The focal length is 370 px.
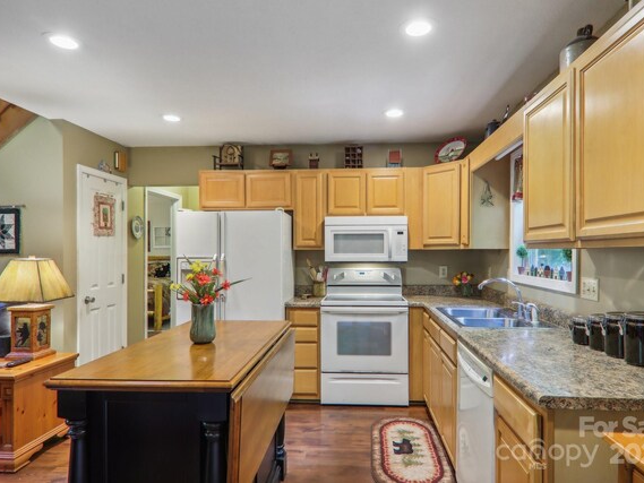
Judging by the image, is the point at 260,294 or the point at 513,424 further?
the point at 260,294

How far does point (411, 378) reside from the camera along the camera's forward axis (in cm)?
326

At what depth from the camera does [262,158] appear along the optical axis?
413 cm

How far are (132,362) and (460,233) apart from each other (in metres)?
2.78

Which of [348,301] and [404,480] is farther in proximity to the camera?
[348,301]

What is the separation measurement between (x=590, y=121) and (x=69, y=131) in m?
3.91

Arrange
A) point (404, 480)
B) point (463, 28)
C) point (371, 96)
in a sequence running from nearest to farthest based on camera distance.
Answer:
1. point (463, 28)
2. point (404, 480)
3. point (371, 96)

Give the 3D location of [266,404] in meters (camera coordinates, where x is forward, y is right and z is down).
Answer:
(1.68, -0.25, 0.73)

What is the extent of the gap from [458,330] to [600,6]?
1733 millimetres

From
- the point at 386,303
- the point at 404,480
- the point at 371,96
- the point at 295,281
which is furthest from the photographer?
the point at 295,281

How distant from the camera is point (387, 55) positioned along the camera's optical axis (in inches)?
85.5

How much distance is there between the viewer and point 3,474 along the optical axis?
2379mm

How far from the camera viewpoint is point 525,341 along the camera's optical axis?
1.78 m

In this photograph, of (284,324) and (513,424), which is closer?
(513,424)

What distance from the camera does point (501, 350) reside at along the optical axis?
162cm

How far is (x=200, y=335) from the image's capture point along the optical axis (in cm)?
178

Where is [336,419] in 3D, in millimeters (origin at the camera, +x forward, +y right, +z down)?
(3086, 125, 1473)

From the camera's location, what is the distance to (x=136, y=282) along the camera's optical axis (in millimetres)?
4485

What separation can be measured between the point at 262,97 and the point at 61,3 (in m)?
1.29

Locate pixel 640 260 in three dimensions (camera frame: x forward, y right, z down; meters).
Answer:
(1.55, 1.36, 0.08)

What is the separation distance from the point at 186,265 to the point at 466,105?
9.04 ft

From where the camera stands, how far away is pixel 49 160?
10.9ft

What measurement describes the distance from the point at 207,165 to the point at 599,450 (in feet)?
13.2
